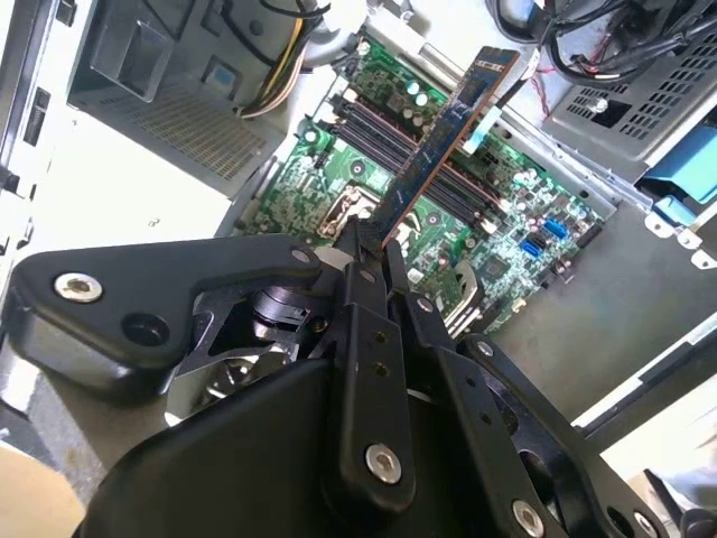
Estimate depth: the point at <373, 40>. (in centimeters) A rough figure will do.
About 31 centimeters
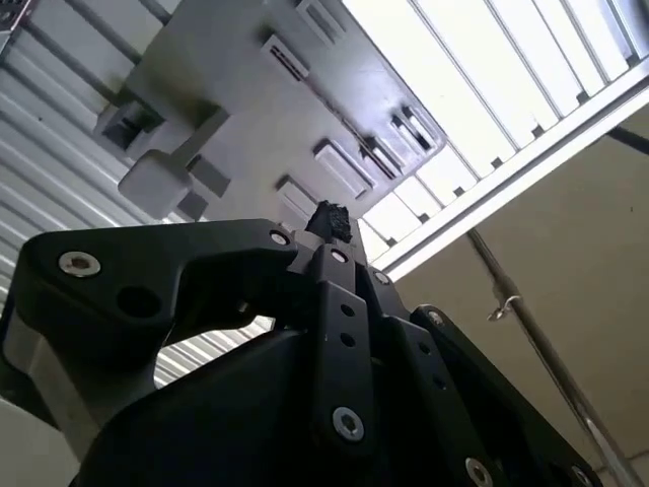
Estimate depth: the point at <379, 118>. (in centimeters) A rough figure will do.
About 32 centimeters
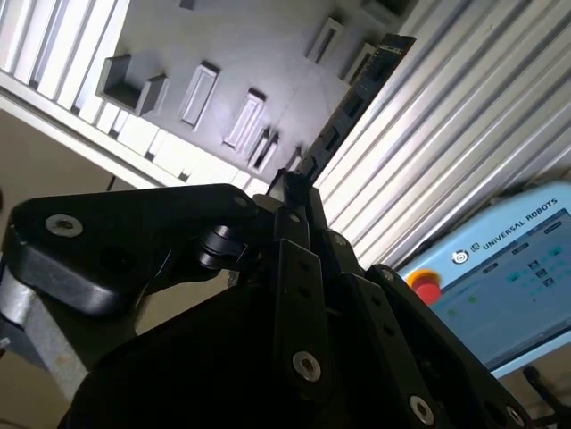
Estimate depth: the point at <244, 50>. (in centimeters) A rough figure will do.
About 31 centimeters
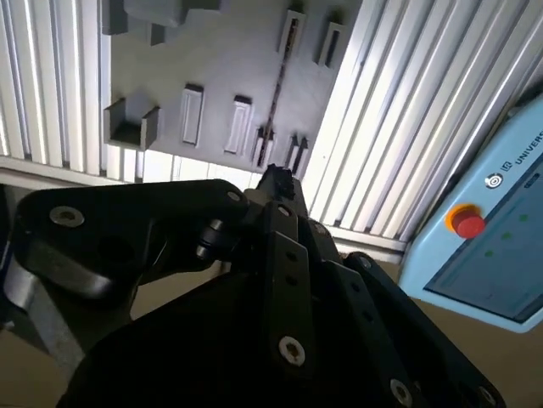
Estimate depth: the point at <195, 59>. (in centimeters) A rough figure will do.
About 31 centimeters
